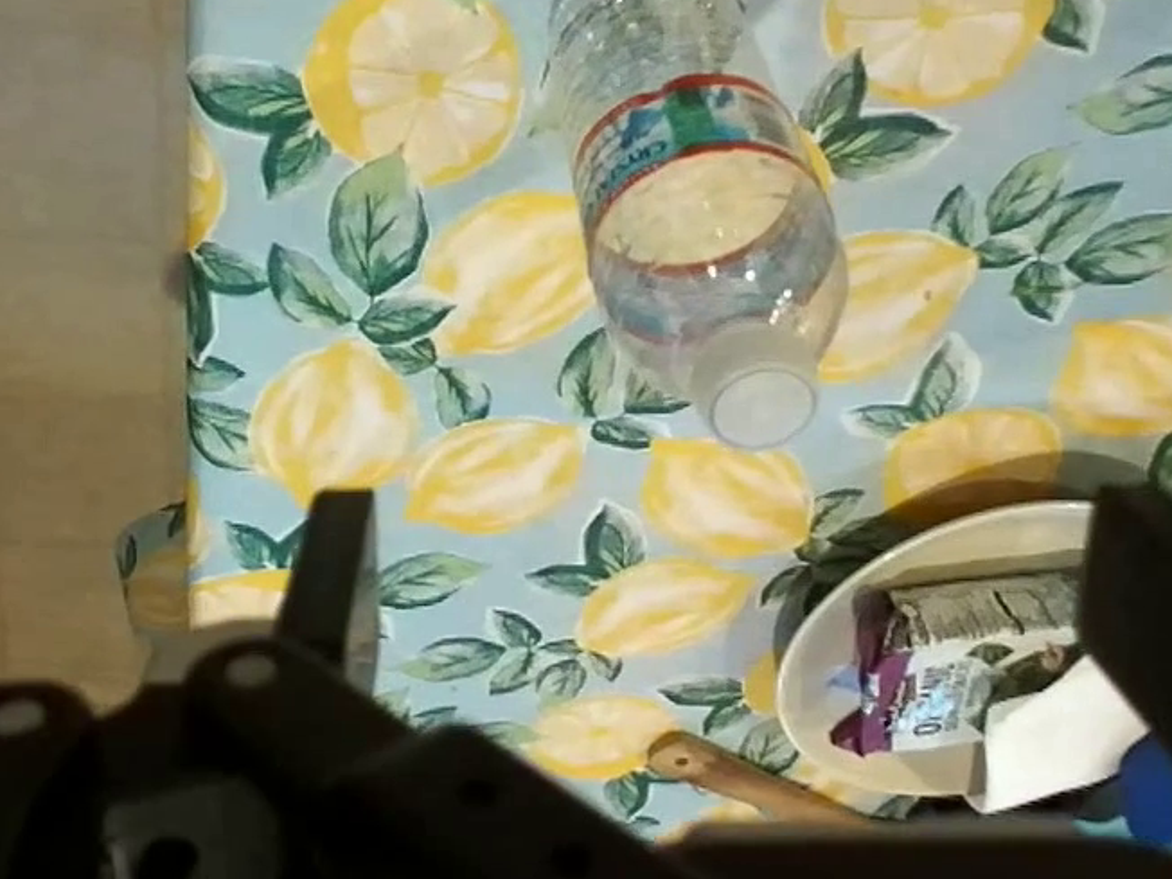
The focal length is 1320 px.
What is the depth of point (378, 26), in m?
0.437
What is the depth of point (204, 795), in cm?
11.2
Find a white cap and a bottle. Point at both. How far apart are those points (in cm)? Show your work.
White cap: at (748, 376), depth ≈ 29.1 cm
Bottle: at (718, 268), depth ≈ 30.5 cm
Offset across the image ≈ 2.5 cm
Depth offset = 30.5 - 29.1 = 1.4 cm
Straight-line distance = sqrt(offset across the image^2 + depth offset^2) = sqrt(2.5^2 + 1.4^2) = 2.9 cm
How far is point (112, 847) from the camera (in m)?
0.111
